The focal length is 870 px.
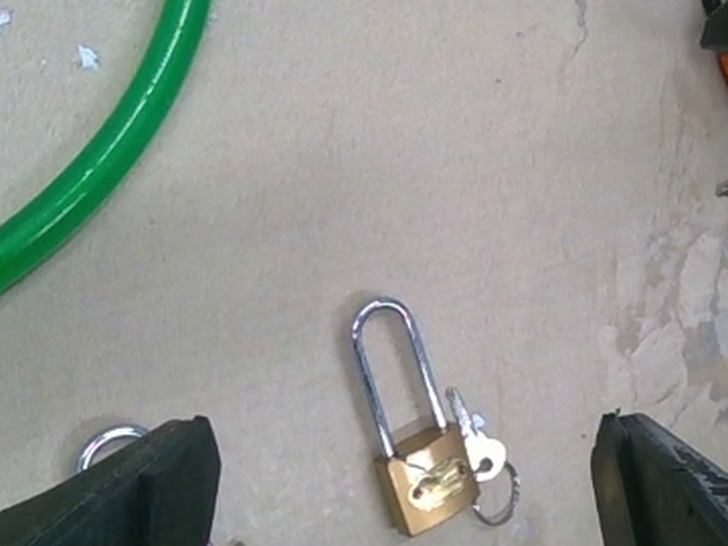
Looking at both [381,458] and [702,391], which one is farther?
[702,391]

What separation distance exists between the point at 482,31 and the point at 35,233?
0.544 feet

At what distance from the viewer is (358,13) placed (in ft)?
0.917

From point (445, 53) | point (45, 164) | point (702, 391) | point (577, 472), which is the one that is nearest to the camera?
point (45, 164)

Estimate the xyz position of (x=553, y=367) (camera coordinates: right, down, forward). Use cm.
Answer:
(7.0, 3.5, 31.4)

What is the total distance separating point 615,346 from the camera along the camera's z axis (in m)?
0.331

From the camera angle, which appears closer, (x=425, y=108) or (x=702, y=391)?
(x=425, y=108)

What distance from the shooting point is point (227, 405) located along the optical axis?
0.251m

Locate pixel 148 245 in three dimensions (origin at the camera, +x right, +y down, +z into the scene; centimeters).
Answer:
(-5.7, -0.7, 24.2)

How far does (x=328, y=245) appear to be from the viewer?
269 millimetres

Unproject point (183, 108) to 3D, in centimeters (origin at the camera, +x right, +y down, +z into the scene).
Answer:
(-4.9, -4.6, 24.9)

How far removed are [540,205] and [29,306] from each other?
0.176 m

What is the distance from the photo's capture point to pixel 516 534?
30.1cm

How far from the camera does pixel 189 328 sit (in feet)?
0.809

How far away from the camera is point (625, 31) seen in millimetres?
342

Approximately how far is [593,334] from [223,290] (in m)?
0.147

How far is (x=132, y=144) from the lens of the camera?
232mm

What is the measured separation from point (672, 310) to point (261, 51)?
197 millimetres

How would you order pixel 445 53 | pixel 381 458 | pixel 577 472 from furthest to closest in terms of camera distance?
1. pixel 577 472
2. pixel 445 53
3. pixel 381 458

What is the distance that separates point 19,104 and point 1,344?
6.0 centimetres

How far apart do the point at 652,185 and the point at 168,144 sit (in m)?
0.197

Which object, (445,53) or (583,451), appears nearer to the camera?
(445,53)

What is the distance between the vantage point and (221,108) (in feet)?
0.835
